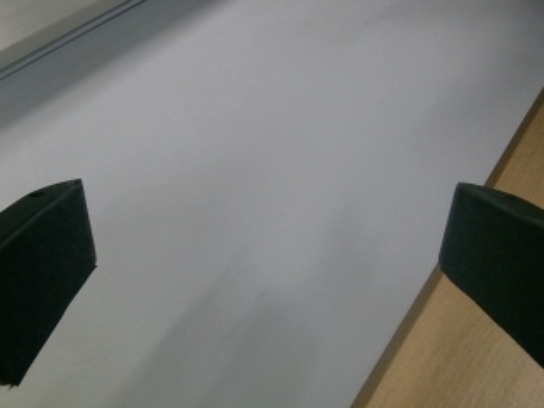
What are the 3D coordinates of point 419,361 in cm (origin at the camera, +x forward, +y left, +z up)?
(14.2, -5.5, -5.9)

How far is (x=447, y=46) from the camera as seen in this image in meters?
0.241

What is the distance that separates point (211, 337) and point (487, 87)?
8.04 inches

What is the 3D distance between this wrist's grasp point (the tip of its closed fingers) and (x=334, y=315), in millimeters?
52

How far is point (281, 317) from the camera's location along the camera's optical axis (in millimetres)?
137

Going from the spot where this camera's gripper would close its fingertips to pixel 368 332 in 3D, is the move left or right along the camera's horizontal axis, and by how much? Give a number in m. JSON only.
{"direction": "right", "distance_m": 0.034}

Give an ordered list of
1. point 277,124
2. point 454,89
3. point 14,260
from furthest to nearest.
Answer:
point 454,89 > point 277,124 > point 14,260

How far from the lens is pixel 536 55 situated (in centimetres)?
23.9

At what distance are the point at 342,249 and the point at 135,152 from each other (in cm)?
11.0

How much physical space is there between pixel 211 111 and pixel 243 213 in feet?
0.226

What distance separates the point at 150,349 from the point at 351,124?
0.144 metres

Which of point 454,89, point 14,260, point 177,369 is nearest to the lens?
point 14,260

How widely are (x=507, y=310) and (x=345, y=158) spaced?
115mm

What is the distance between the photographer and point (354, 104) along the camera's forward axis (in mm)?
207

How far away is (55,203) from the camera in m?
0.077

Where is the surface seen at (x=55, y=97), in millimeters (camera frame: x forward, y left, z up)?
(201, 124, 61)

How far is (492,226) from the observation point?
8.2 centimetres

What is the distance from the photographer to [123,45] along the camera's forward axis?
0.232 meters

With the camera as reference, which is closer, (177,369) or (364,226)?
(177,369)

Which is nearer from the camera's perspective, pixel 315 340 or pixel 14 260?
pixel 14 260

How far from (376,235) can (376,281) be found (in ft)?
0.069

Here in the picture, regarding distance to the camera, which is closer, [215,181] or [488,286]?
[488,286]

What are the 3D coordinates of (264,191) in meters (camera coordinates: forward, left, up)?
(0.170, 0.004, 0.006)

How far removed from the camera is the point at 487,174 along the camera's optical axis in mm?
183

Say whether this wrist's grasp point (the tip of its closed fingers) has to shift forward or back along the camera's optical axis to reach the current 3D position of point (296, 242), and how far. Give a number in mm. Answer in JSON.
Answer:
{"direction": "forward", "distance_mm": 44}

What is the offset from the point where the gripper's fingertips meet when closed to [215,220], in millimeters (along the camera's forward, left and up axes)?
(48, 26, -5)

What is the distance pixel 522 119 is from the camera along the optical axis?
207 millimetres
